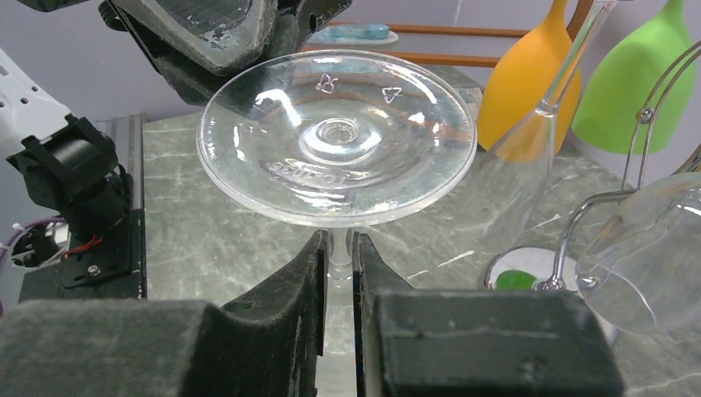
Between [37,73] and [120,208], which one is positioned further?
[37,73]

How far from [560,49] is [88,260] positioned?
54.2 cm

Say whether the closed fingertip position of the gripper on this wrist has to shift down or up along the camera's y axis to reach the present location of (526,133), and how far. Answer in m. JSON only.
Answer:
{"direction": "up", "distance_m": 0.060}

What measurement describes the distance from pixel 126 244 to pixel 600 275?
19.66 inches

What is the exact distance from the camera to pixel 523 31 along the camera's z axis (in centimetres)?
59.6

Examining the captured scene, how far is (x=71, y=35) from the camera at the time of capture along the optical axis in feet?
1.90

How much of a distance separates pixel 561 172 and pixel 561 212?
0.10 m

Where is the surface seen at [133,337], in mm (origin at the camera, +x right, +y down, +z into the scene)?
(-20, 13, 32)

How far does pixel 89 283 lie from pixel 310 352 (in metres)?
0.44

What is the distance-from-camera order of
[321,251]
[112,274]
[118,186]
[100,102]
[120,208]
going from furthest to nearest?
[100,102], [118,186], [120,208], [112,274], [321,251]

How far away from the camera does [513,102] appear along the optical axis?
0.30 m

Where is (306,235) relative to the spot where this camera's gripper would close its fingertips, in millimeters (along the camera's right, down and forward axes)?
(-62, 33, 332)

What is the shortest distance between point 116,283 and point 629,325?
49.2cm

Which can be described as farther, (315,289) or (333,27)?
(333,27)

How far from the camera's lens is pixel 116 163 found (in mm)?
432

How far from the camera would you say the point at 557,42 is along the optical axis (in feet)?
0.90

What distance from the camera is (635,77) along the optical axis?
0.974 feet

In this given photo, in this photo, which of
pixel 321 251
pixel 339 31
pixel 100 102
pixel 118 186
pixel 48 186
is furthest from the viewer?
pixel 100 102

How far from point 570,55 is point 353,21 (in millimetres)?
641

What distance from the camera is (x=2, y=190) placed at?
0.52m

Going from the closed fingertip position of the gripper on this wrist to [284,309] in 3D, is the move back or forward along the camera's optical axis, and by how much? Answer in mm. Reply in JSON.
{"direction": "back", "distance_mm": 79}

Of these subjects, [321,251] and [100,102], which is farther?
[100,102]

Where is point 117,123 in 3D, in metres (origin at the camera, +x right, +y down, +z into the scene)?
(-0.449, -0.137, 0.666)

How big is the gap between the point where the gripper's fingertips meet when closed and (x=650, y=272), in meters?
0.17

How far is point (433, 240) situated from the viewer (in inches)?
18.77

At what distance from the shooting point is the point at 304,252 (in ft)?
0.39

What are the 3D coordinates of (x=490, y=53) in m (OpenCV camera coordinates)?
(0.230, -0.246, 0.613)
